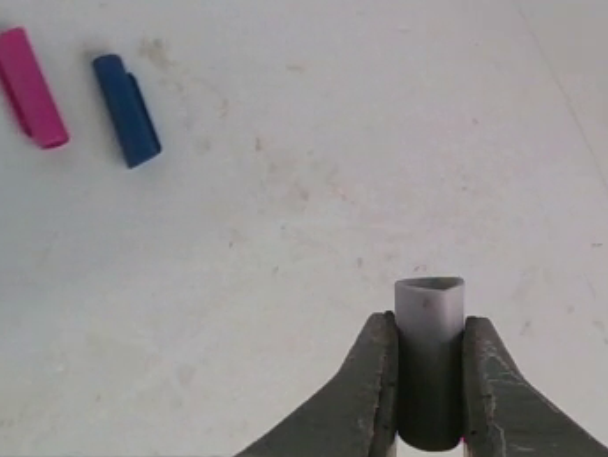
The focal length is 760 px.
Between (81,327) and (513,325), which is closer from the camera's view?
(81,327)

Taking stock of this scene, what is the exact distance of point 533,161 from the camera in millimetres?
348

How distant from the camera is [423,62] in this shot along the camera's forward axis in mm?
340

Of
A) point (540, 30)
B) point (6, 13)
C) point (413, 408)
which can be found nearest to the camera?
point (413, 408)

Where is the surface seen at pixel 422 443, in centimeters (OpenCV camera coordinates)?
(2.1, 3.7, 12.9)

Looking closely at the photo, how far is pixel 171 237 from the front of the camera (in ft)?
0.979

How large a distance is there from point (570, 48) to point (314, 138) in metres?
0.145

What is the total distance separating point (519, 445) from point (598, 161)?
30.9cm

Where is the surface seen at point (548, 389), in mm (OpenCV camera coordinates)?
(112, 74, 332)

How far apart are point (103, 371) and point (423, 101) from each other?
0.564 ft

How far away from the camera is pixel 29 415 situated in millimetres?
276

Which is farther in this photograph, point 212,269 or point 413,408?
point 212,269

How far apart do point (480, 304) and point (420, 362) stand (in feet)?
0.692

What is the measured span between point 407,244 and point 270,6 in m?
0.114

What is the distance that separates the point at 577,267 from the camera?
34.6cm

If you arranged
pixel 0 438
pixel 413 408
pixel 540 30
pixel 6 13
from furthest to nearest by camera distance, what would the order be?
pixel 540 30
pixel 6 13
pixel 0 438
pixel 413 408

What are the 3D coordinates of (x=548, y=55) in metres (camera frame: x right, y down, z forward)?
(0.121, -0.085, 0.360)

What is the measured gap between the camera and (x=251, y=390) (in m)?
0.297

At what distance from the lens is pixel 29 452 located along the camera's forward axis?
10.80 inches

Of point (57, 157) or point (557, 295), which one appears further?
point (557, 295)

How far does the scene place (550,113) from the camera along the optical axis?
0.355 metres

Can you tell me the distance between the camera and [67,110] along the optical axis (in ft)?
0.971

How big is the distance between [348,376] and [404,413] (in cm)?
2.5
